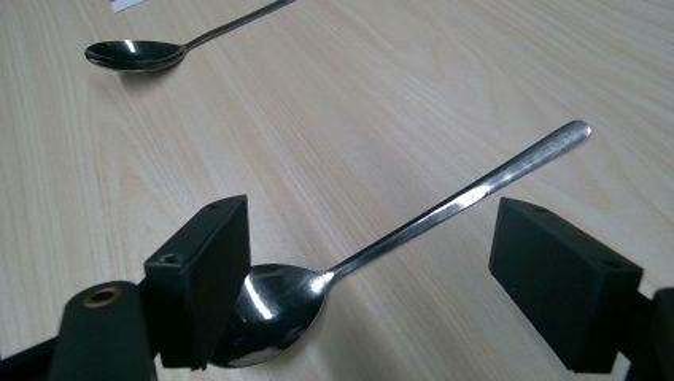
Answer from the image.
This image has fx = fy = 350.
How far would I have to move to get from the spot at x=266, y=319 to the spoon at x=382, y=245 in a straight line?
About 5.4 cm.
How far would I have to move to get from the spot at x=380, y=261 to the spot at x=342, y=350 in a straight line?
About 3.7 cm.
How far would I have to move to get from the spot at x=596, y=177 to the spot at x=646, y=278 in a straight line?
About 4.3 cm.
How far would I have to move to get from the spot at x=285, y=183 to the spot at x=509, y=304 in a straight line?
About 10.5 cm.
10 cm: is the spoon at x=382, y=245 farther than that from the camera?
Yep.
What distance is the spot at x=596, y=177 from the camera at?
It's about 14.6 cm away.
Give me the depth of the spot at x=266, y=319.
The camera is 12.1 cm from the spot at x=266, y=319.
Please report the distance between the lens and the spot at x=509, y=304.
Roughly 12.7 cm.
